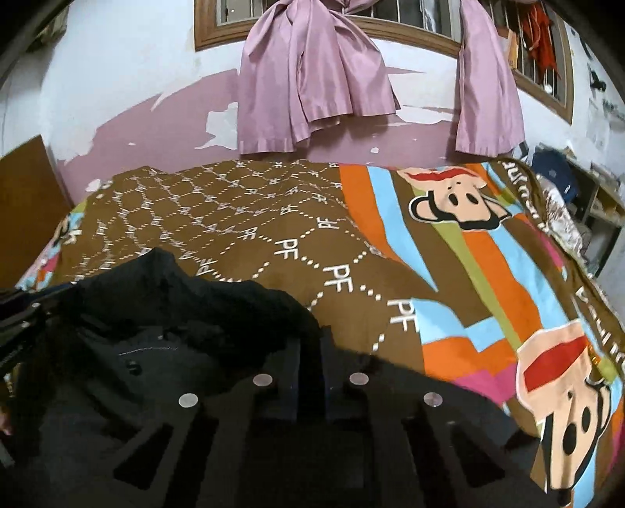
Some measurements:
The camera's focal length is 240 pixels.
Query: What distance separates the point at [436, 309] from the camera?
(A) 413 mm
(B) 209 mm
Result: (B) 209 mm
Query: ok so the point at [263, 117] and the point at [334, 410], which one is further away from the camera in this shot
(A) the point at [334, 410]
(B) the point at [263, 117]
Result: (B) the point at [263, 117]
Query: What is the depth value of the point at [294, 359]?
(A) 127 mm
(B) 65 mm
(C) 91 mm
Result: (C) 91 mm
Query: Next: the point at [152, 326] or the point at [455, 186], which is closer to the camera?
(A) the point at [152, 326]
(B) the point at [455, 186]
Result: (A) the point at [152, 326]
